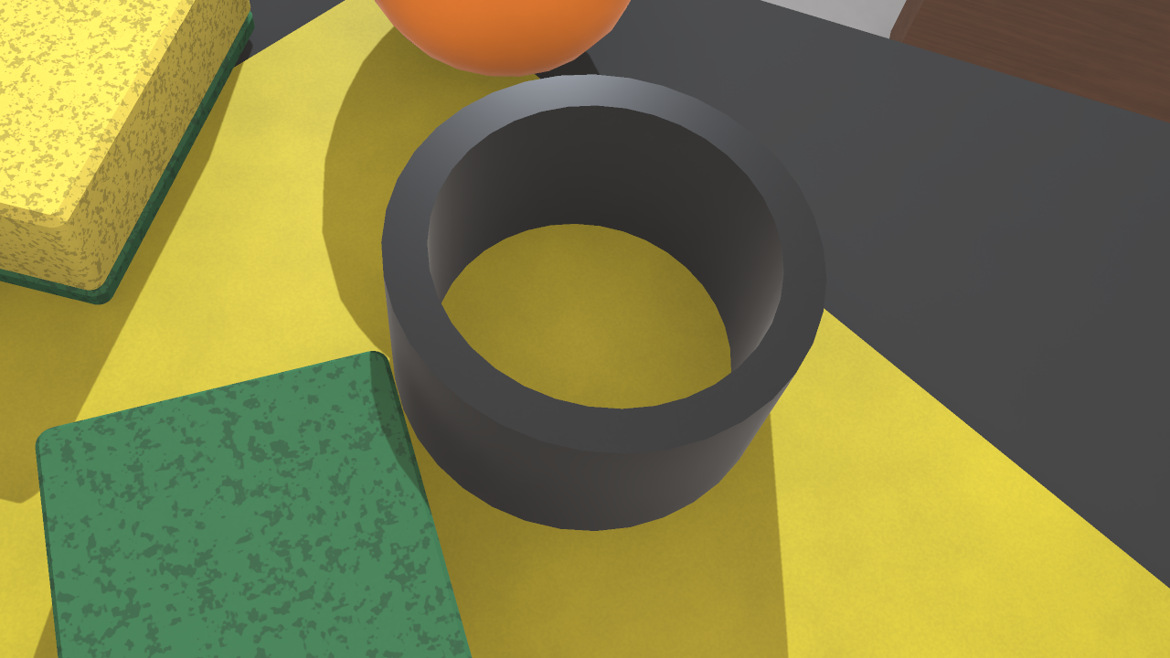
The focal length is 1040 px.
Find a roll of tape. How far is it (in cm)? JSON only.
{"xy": [639, 189], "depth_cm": 26.2}
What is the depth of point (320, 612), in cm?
19.0
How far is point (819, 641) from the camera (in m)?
0.233
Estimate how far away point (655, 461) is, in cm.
20.3
